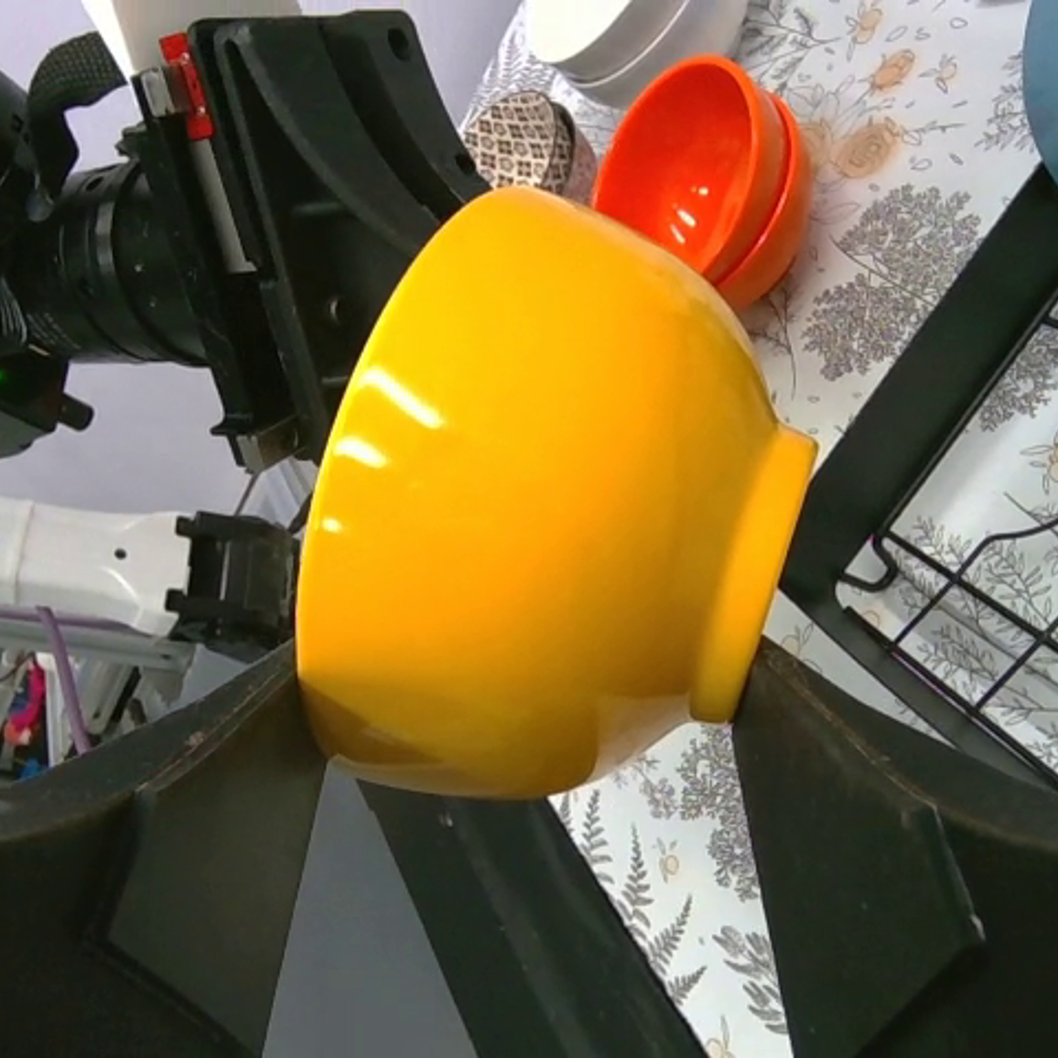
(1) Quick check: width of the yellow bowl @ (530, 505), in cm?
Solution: I'd say 6.5 cm.
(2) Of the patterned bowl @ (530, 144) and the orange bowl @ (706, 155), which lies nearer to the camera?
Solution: The nearer one is the orange bowl.
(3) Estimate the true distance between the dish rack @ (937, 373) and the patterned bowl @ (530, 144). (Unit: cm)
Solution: Just about 30.5 cm.
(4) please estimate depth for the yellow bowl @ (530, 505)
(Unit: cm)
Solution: It's roughly 11.2 cm from the lens.
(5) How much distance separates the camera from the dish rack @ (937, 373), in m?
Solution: 0.286 m or so.
